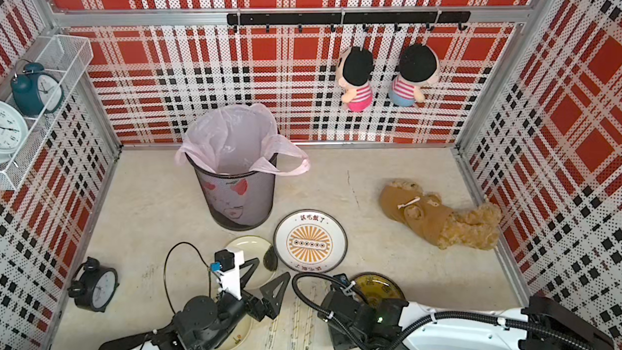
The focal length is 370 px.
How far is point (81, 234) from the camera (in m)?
1.075
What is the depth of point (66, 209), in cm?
99.9
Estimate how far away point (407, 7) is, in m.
0.921
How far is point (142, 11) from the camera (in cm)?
91.2
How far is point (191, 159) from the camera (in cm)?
83.9
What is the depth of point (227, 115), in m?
0.947
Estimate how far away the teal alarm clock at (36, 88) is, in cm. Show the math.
True size: about 11.7 cm
Edge pixels: (36, 61), (36, 116)
Size in the image = 116 - 61 = 55 px
Depth = focal length * true size / size in the image = 370 * 11.7 / 55 = 78.7 cm
